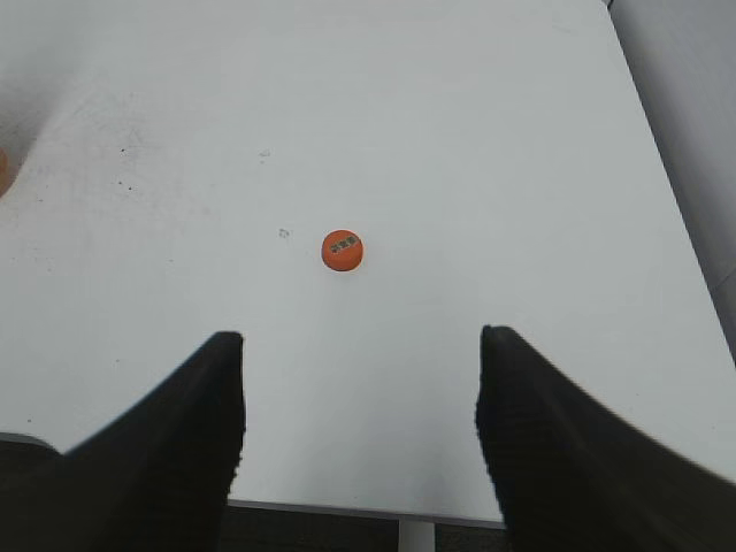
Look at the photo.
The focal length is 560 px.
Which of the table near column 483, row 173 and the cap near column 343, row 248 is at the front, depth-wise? It looks like the cap is nearer.
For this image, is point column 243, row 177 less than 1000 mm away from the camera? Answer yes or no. yes
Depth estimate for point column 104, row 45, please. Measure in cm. Estimated at 52.0 cm.
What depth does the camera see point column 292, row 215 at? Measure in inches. It's roughly 16.7 in from the lens.
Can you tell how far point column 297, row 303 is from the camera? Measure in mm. It's roughly 380 mm from the lens.
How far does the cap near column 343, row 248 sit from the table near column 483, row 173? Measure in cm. About 14.9 cm apart.
